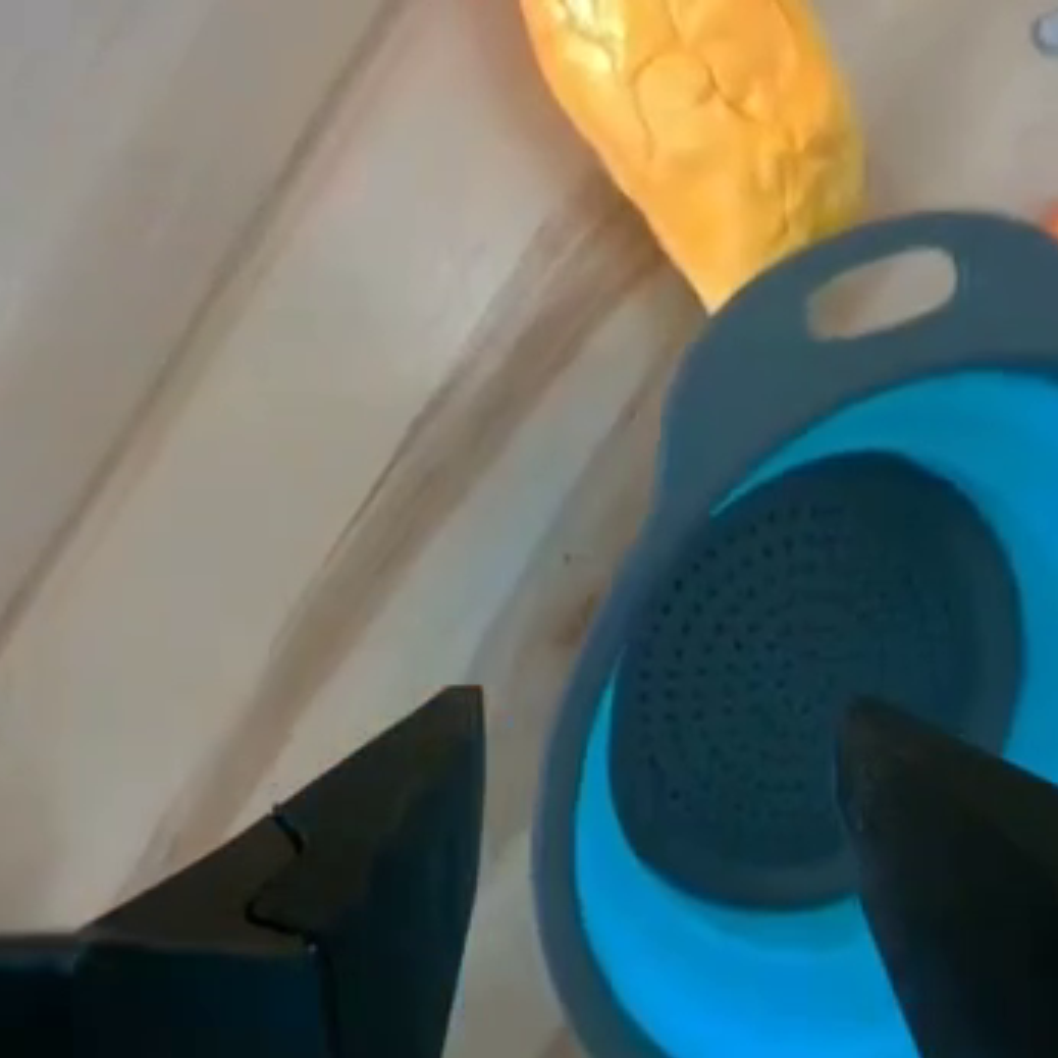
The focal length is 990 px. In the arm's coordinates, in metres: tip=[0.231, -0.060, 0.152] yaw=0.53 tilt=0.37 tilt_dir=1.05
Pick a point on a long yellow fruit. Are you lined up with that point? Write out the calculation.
Long yellow fruit: pixel (695, 81)
Where the gripper would land: (422, 538)
Offset right in the image ≈ 0.047 m
Offset up in the image ≈ 0.099 m
Image right, in the arm's axes = (cos(yaw), sin(yaw)) = (cos(0.53), sin(0.53)) = (0.863, 0.506)
Image up, in the arm's axes = (-sin(yaw), cos(yaw)) = (-0.506, 0.863)
Move = offset right × image right + offset up × image up = 0.047 × (0.863, 0.506) + 0.099 × (-0.506, 0.863) = (-0.010, 0.109) m
Target = tip + move = (0.231, -0.060) + (-0.010, 0.109) = (0.221, 0.049) m
Length of the move = √((-0.010)² + 0.109²) = 0.109 m
Lined up (within 0.02 m)? 0.109 ≥ 0.02, so no
